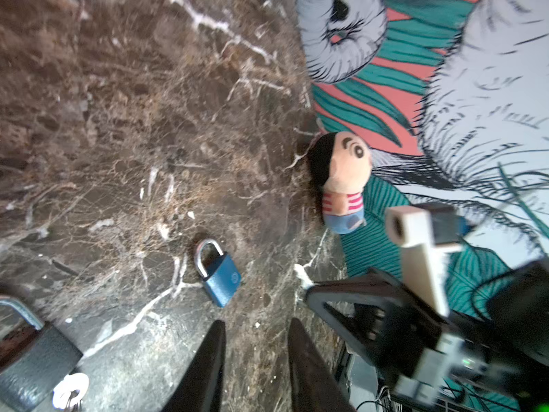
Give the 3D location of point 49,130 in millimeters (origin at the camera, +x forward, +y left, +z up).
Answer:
(130, 140, 44)

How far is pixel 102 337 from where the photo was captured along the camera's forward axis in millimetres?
150

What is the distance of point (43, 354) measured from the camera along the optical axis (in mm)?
118

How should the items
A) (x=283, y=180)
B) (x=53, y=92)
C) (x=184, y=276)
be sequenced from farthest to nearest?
1. (x=283, y=180)
2. (x=184, y=276)
3. (x=53, y=92)

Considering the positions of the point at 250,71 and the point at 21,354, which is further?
the point at 250,71

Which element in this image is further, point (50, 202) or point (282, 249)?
point (282, 249)

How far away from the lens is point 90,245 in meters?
0.146

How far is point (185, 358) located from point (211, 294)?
54 millimetres

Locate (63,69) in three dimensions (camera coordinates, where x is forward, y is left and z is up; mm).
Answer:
(136, 138, 84)

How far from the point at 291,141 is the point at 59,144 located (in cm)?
30.7

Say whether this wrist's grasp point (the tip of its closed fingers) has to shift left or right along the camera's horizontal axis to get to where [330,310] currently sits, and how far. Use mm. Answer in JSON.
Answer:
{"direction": "right", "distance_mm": 60}

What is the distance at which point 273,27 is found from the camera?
360 mm

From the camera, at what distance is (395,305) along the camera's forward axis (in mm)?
210

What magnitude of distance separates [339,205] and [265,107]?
0.203m

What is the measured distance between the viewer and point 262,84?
324mm

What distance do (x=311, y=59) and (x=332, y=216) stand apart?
339 mm

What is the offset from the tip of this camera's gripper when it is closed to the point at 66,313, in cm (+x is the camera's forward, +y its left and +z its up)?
(3.9, 12.0, -1.5)

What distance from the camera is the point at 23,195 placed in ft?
0.392

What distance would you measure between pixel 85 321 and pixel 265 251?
19.9cm

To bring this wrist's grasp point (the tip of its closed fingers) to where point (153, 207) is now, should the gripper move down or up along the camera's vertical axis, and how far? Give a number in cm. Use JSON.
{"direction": "up", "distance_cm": 4.7}

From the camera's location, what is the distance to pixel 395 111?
1.576ft

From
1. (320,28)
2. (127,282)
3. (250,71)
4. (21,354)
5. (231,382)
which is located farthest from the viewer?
(320,28)

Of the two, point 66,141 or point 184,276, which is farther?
point 184,276

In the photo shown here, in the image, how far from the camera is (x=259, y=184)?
30.5 centimetres

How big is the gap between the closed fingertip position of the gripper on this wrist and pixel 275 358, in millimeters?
258

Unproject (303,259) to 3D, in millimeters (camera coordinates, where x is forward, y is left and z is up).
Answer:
(395, -46, -82)

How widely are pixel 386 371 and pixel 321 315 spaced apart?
0.209 ft
